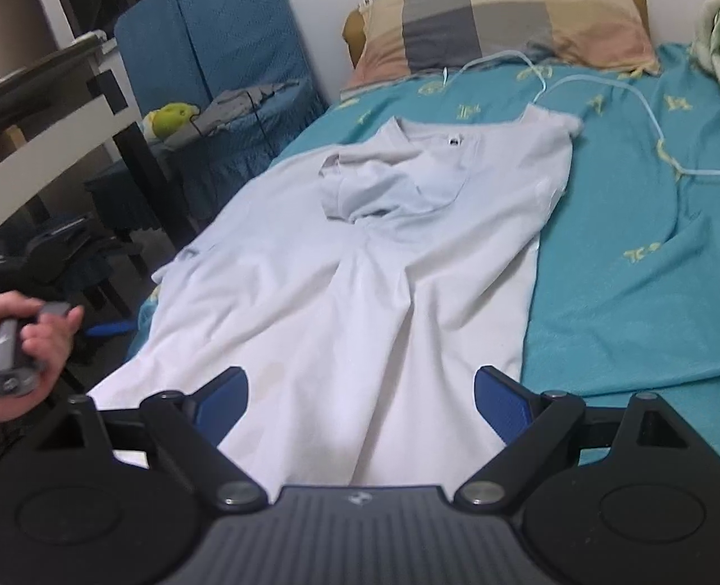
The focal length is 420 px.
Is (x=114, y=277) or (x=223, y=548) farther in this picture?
(x=114, y=277)

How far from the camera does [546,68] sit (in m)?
0.657

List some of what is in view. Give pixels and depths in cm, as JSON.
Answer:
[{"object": "bed", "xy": [653, 274], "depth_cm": 25.6}, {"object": "white shirt", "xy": [355, 285], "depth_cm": 30.8}]

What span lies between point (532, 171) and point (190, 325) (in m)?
0.342

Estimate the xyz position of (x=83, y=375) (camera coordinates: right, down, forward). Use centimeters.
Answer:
(-88.0, 27.6, 110.3)

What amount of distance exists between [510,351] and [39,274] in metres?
0.400

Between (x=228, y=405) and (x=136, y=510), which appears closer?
(x=136, y=510)

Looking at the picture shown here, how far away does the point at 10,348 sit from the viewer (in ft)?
0.811

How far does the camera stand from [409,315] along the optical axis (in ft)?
0.861

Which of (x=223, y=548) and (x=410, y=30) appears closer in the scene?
(x=223, y=548)

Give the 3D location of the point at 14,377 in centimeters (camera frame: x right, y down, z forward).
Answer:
(-26.8, 7.0, 23.7)

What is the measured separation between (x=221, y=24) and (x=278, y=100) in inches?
18.18

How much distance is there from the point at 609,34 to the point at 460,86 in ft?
1.244

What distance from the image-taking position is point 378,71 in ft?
2.849

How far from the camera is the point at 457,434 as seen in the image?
193 mm

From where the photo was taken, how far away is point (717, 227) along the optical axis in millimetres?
276

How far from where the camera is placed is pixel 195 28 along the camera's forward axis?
44.06 inches

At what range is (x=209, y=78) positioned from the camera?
4.015 feet
